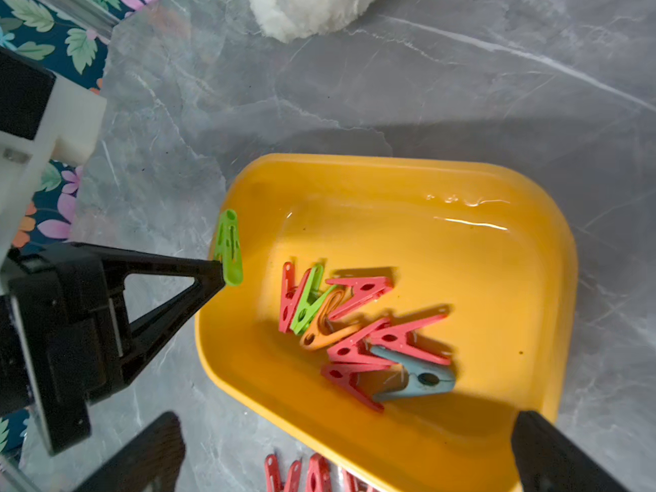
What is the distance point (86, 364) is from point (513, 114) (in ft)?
0.89

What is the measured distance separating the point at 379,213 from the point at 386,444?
14.8cm

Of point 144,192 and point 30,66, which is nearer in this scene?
point 30,66

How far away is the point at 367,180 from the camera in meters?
0.23

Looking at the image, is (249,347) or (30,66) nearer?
(30,66)

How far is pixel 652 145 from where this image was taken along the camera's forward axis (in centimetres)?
18.5

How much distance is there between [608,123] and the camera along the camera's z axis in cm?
19.8

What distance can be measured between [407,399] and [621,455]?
114 mm

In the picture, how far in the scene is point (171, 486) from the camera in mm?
100

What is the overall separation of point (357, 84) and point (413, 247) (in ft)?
0.50

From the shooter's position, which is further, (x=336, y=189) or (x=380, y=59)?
(x=380, y=59)

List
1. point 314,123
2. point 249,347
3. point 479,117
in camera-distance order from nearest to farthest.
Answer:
point 479,117, point 249,347, point 314,123

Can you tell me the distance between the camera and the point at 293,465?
26.9cm

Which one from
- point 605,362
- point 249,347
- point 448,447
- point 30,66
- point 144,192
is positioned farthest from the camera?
point 144,192

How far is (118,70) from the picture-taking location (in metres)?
0.59

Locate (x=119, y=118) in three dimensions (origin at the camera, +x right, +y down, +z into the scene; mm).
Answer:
(-337, -194, 553)

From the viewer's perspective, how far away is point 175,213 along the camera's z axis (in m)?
0.42

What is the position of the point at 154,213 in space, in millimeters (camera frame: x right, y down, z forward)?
(-227, -40, 449)

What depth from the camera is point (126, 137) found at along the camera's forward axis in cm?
52.8

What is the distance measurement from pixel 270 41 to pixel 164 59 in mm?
224

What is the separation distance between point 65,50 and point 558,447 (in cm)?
84.3

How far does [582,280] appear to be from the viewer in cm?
19.4

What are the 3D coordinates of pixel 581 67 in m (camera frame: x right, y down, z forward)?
(0.162, -0.107, 0.210)
